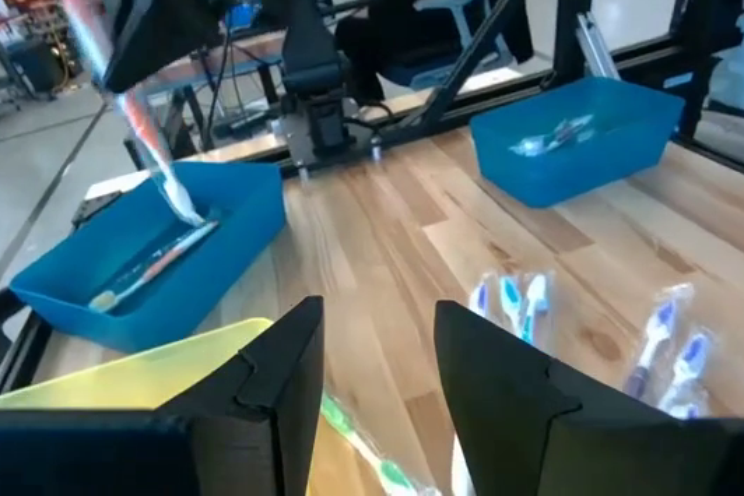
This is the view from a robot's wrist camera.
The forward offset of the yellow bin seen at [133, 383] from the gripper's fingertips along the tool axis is 7.3 inches.
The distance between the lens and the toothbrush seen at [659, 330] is 12.6 inches.
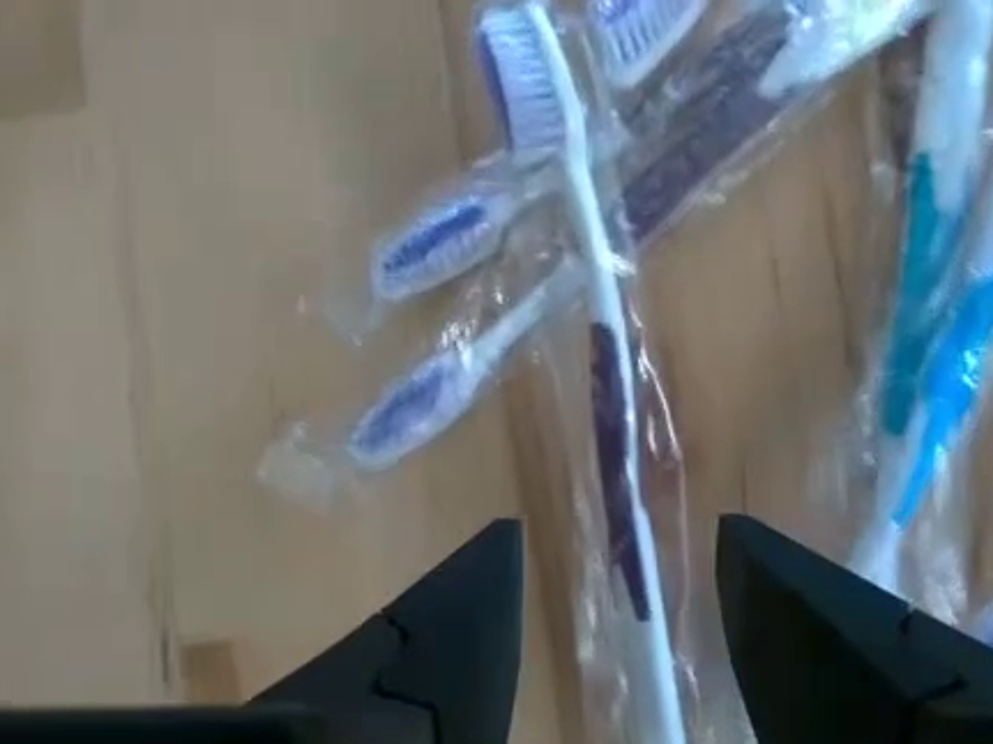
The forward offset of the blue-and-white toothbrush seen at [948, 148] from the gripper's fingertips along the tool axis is 2.9 inches.
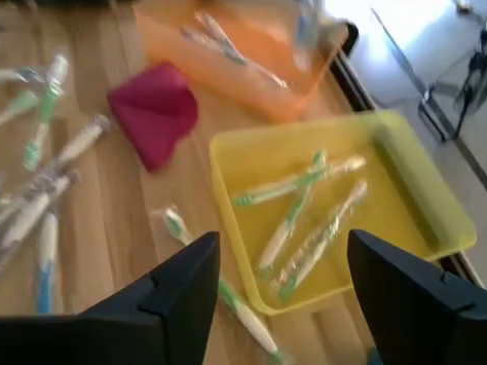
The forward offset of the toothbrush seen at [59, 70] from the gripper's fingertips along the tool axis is 13.6 inches.
